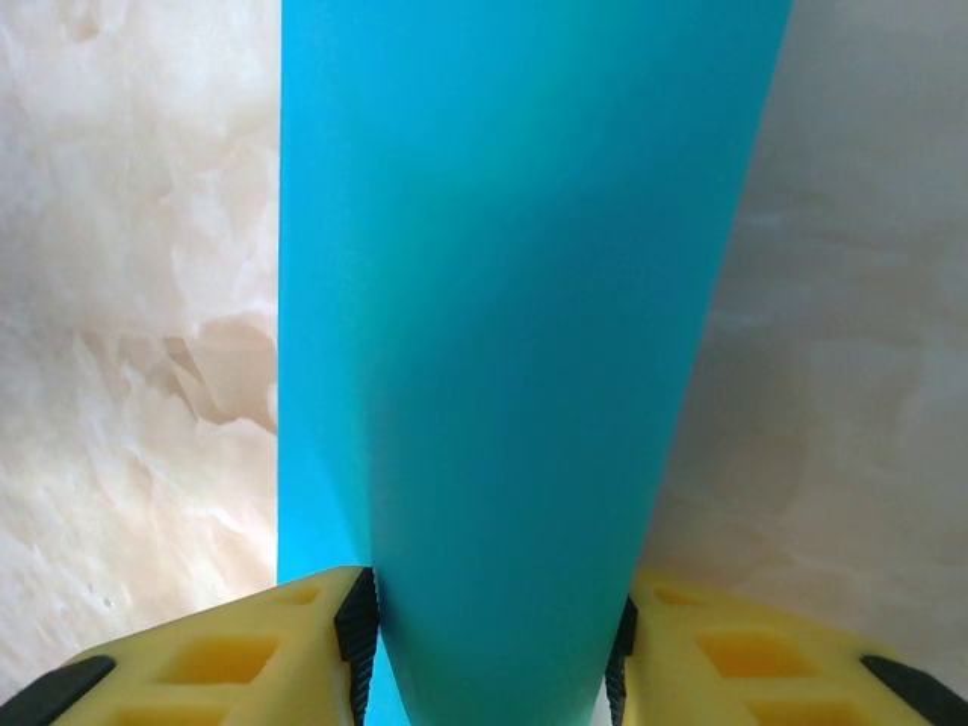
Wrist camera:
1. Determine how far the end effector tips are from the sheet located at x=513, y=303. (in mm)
About 47 mm.
